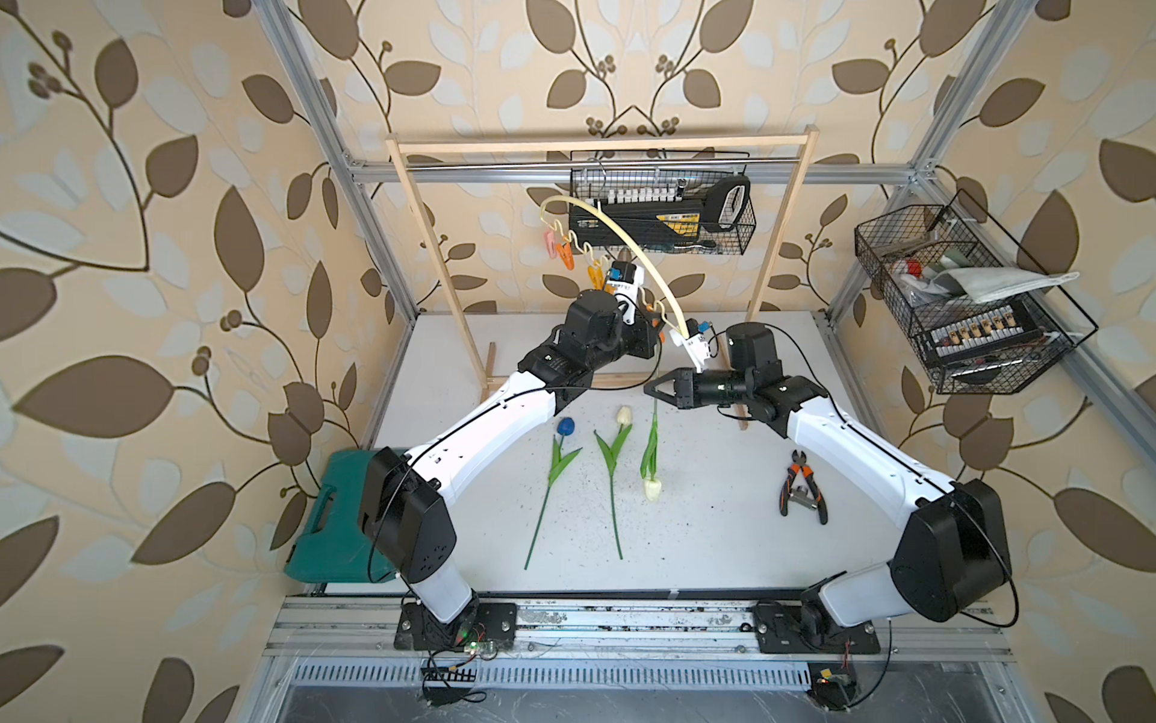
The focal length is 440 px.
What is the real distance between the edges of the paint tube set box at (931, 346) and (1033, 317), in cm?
12.7
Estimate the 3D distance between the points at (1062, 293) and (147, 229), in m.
1.215
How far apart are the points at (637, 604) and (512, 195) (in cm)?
86.5
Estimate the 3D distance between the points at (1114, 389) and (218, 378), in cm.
121.2
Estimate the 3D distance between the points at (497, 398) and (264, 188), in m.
0.575
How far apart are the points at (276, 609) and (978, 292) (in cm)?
123.8
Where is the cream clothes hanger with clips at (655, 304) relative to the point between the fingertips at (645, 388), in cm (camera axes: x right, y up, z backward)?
0.9, 14.0, 7.2
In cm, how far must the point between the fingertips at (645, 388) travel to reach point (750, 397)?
19.9
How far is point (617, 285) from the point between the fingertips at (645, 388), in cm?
20.6
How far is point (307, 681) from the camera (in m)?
0.712
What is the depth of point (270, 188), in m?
0.741
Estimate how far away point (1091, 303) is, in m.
0.610
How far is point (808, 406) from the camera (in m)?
0.581
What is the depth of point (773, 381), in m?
0.655
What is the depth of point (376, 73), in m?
0.810
